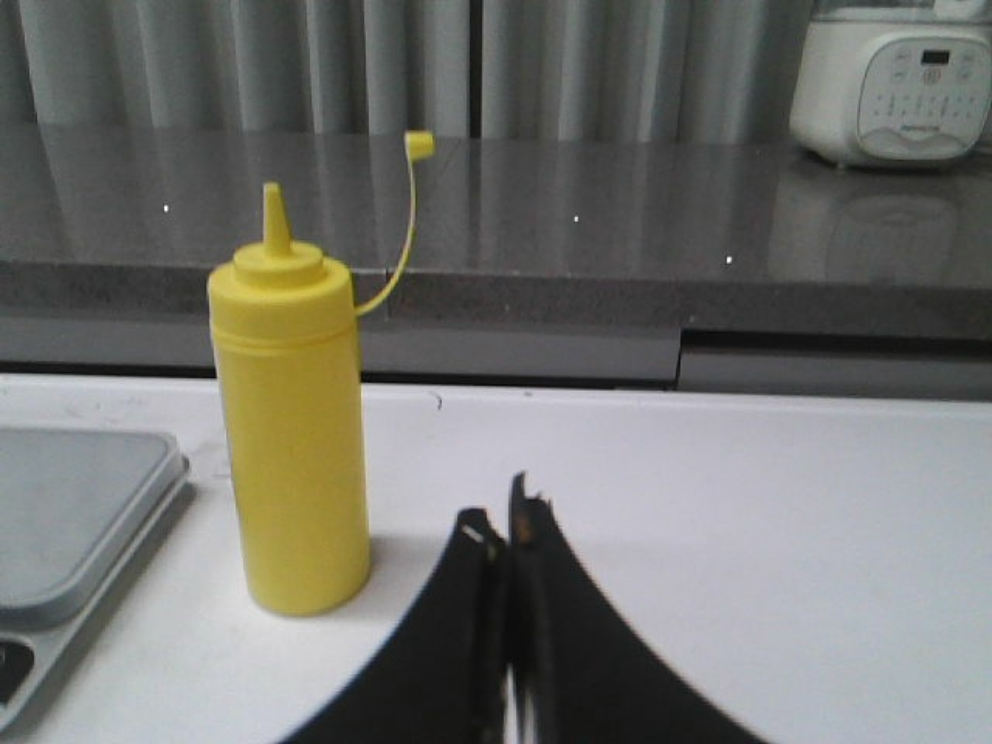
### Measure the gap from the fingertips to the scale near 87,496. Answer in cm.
36.0 cm

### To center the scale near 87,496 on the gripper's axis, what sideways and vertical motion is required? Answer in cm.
21.6 cm left, 14.0 cm down

